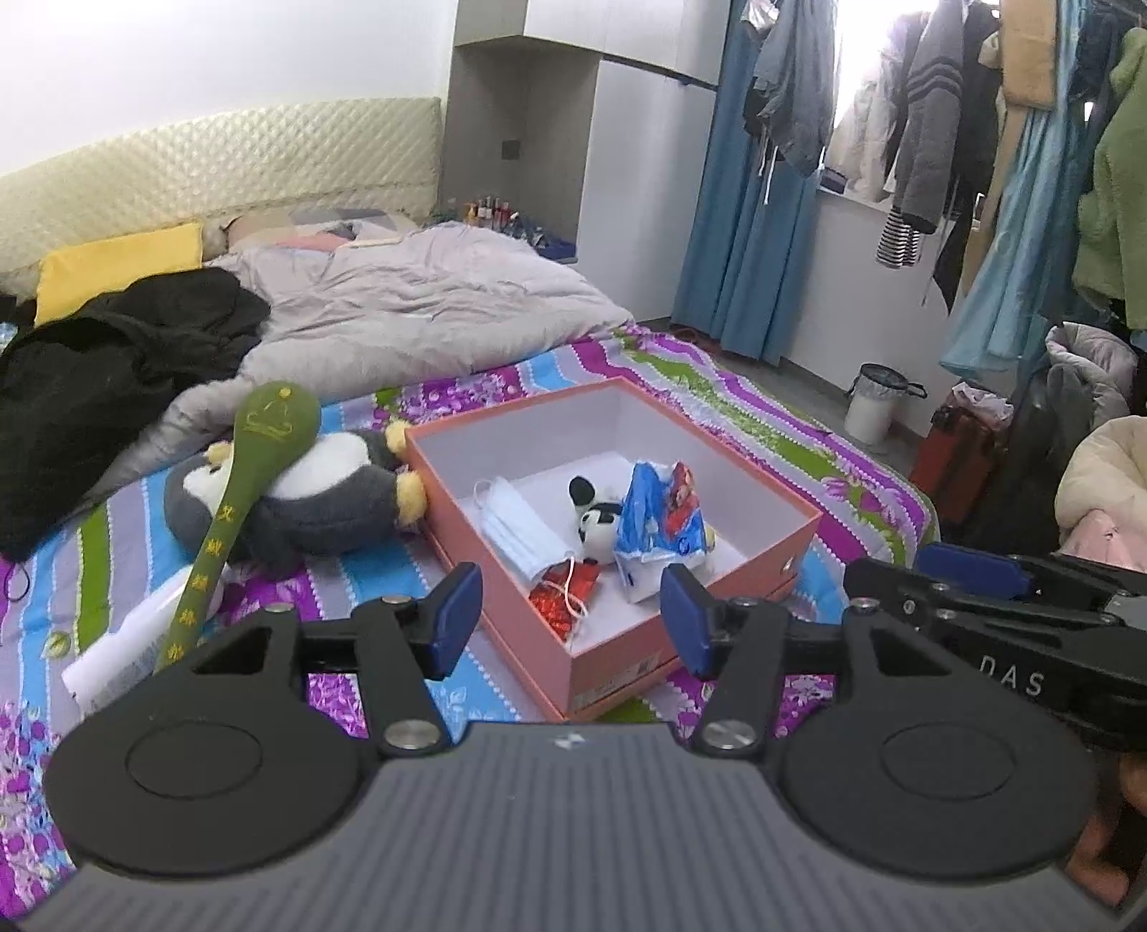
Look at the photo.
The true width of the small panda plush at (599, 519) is 46 millimetres.
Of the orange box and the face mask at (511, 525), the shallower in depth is the face mask.
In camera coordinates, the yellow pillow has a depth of 1291 millimetres.
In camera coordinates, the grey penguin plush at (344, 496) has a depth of 504 millimetres.
